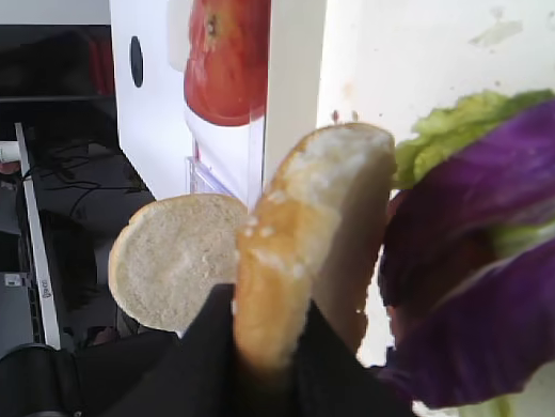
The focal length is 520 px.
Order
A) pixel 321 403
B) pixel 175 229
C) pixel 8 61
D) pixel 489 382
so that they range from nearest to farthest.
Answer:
pixel 321 403 → pixel 489 382 → pixel 175 229 → pixel 8 61

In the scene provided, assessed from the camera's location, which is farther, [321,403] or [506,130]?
[506,130]

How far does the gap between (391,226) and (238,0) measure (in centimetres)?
13.8

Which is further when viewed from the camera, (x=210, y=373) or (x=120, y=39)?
(x=120, y=39)

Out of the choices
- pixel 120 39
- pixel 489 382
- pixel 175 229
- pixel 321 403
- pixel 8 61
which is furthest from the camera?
pixel 8 61

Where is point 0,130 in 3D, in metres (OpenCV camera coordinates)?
(-1.117, -0.312, 2.072)

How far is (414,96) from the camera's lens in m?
0.19

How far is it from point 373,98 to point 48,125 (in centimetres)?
233.2

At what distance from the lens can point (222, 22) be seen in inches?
9.08

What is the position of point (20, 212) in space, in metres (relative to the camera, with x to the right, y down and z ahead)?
(-0.624, 0.009, 1.259)

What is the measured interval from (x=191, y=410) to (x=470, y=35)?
0.14 metres

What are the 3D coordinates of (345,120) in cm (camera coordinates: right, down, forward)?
(3.0, -4.0, 23.3)

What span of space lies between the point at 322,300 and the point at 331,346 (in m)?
0.03

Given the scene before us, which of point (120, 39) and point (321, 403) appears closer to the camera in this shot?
point (321, 403)

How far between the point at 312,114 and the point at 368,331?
0.344 ft

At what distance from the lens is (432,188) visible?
0.13 m

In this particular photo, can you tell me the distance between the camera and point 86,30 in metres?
1.55

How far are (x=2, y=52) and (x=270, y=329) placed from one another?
2.40 m

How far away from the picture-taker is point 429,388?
0.462 ft

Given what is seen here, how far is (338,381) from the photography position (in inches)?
3.17

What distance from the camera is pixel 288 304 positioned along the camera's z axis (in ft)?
0.28

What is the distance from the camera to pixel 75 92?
7.459ft

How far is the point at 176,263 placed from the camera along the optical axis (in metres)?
0.30
